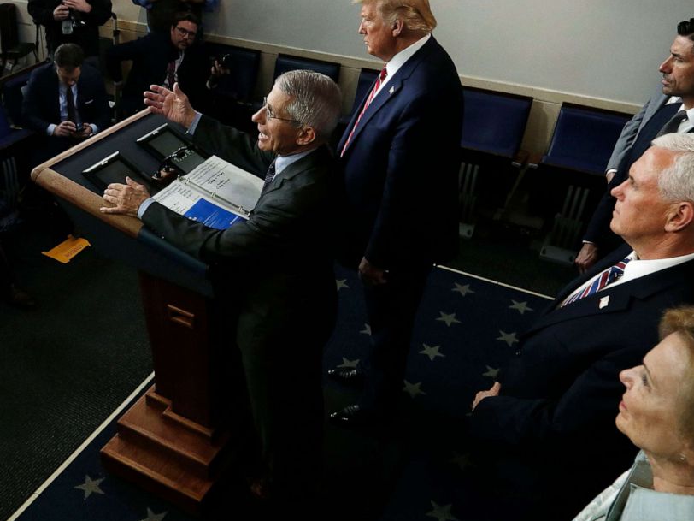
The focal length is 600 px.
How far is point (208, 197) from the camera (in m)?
1.885
